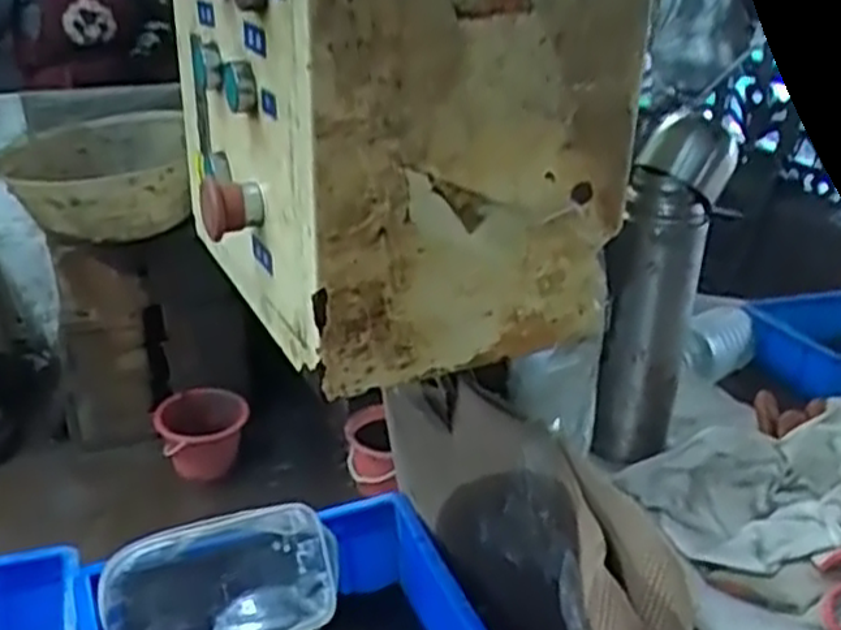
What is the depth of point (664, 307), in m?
0.608
